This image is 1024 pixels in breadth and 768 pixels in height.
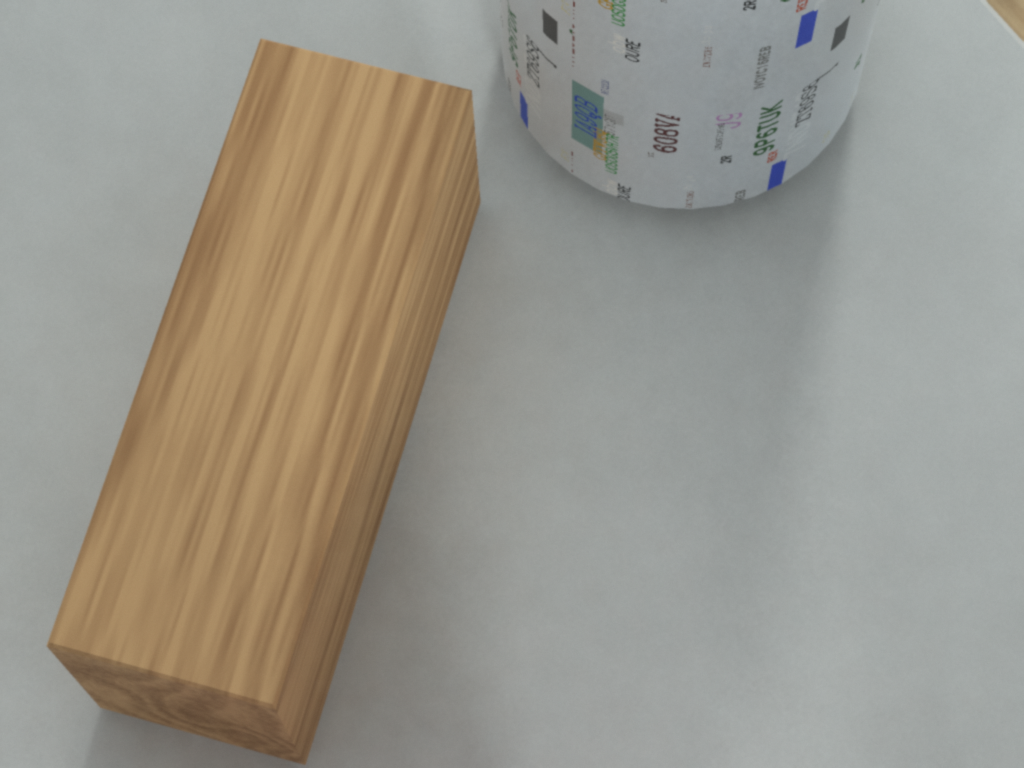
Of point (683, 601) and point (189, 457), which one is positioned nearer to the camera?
point (189, 457)

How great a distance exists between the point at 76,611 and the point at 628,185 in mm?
145

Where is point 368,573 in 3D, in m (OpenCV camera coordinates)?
(-0.029, 0.038, 0.478)

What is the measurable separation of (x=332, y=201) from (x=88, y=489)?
85 mm

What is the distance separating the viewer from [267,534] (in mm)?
425

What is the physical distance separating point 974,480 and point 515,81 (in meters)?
0.123

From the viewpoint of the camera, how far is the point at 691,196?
0.490m

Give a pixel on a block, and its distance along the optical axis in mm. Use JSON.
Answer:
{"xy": [275, 404], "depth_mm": 433}

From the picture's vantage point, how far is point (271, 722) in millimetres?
429

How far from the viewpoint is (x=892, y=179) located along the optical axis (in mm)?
504

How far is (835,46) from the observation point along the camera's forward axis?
449 mm

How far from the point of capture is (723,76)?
0.440m

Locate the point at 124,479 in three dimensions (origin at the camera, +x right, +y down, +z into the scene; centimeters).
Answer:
(-6.9, 1.7, 42.9)

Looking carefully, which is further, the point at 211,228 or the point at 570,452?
the point at 570,452

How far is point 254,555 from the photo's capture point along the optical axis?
0.424m

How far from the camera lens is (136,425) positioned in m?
0.432

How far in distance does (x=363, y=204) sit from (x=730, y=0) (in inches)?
3.15
